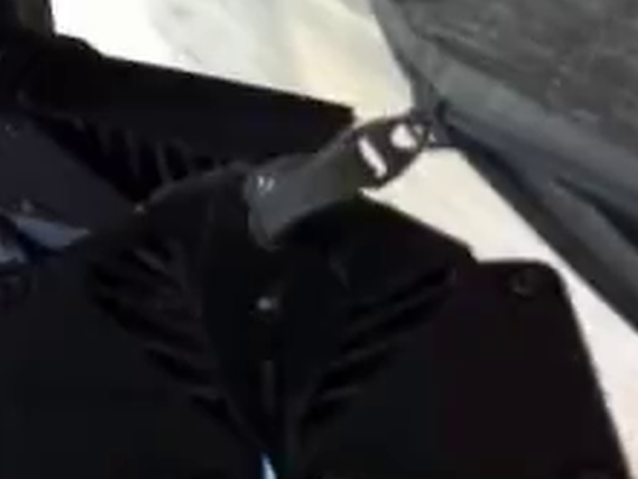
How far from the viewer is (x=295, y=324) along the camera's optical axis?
143mm

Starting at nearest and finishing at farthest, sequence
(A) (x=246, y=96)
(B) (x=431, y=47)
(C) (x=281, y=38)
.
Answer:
(B) (x=431, y=47)
(A) (x=246, y=96)
(C) (x=281, y=38)

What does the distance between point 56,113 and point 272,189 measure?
127 mm

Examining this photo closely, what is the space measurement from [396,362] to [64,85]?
0.18 meters

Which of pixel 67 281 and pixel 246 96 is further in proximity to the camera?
pixel 246 96

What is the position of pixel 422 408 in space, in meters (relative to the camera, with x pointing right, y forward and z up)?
(0.012, 0.125, -0.019)

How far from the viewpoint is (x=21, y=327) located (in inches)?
5.44

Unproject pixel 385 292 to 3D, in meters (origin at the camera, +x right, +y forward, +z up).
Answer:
(0.009, 0.147, -0.007)

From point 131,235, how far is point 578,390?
0.219 ft

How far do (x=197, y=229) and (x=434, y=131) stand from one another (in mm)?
41

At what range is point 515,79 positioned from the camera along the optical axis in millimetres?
158

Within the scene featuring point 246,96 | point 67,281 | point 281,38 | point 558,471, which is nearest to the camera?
point 558,471

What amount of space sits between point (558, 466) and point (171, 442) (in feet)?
0.14

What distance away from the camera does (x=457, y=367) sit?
5.20 inches

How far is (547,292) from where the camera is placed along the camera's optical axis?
0.482 feet

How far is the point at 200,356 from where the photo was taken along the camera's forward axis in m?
0.14

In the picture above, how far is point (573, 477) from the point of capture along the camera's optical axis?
11.7cm

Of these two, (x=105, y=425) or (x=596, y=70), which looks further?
(x=596, y=70)

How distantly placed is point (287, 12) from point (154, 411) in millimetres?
278

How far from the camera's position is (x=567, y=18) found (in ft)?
0.51

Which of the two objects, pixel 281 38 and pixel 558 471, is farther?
pixel 281 38

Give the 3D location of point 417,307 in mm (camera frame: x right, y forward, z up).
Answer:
(13, 143, -9)

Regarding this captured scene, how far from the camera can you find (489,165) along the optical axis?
169mm
